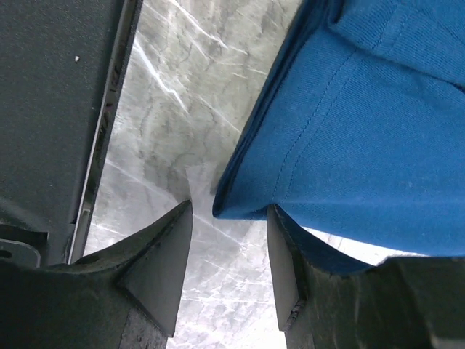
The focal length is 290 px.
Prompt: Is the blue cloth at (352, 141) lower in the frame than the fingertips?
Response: No.

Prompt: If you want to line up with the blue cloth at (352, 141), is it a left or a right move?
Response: The blue cloth at (352, 141)? right.

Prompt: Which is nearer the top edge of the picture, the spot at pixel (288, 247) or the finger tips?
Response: The finger tips are nearer the top of the picture than the spot at pixel (288, 247).

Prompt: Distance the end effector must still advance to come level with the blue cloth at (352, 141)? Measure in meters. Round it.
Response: 0.02 m or so.

